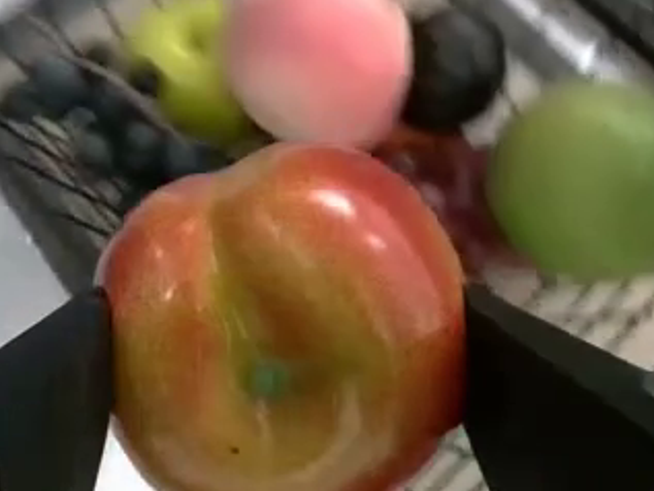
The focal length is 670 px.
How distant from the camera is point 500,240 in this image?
0.978 ft

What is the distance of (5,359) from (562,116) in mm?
243

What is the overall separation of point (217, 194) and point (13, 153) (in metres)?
0.30

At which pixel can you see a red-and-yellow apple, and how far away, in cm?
(285, 333), 9.6 cm

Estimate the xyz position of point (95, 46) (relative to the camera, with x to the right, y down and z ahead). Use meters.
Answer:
(-0.128, -0.111, 0.360)

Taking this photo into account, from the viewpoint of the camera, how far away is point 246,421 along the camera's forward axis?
0.10 meters

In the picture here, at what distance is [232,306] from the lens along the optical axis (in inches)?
3.83

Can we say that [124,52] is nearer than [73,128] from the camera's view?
No

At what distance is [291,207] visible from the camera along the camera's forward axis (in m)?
0.10

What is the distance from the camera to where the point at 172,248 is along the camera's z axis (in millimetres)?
99

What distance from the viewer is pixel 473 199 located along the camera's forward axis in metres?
0.30

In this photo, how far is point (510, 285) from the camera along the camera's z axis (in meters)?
0.35

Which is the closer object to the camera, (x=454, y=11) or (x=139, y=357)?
(x=139, y=357)

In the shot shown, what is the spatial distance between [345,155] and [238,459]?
0.05 meters

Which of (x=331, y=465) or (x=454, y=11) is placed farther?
(x=454, y=11)

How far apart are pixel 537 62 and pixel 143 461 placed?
14.41 inches

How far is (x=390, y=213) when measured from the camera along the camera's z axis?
101 mm

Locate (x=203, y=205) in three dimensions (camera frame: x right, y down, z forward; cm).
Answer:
(-1.9, -0.6, 10.2)
